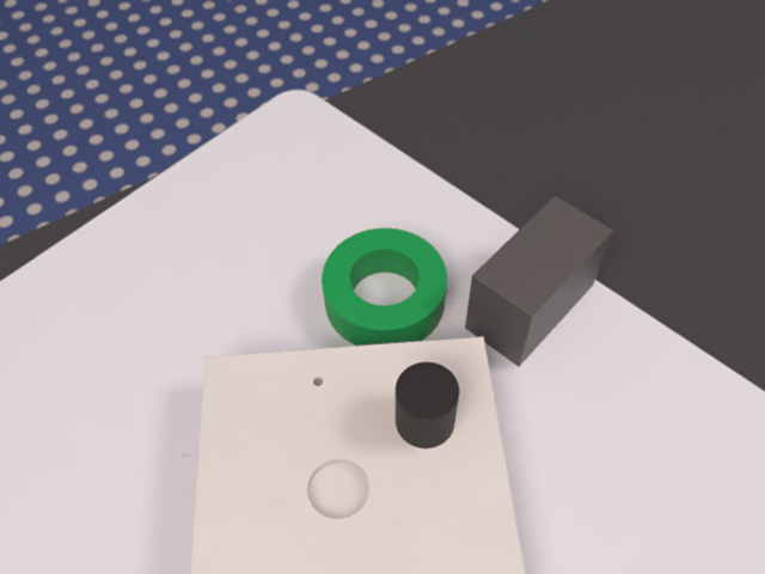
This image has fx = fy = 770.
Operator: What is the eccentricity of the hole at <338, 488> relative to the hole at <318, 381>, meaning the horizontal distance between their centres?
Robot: ~5 centimeters
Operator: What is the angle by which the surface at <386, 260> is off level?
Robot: ~90°
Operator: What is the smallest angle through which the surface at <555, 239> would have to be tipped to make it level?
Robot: ~0°
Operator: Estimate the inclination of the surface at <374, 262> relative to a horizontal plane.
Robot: ~90°
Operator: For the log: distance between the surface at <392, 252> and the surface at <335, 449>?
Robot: ~11 centimeters
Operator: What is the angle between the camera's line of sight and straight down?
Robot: ~35°
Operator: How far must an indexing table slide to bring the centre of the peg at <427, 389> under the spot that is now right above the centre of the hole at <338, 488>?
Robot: ~4 centimeters
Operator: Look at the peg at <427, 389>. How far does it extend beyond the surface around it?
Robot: ~3 centimeters
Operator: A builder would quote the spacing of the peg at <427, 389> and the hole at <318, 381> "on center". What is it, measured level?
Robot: ~5 centimeters
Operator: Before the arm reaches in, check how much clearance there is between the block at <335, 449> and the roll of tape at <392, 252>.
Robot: ~1 centimeter
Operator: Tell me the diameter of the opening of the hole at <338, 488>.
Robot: ~2 centimeters
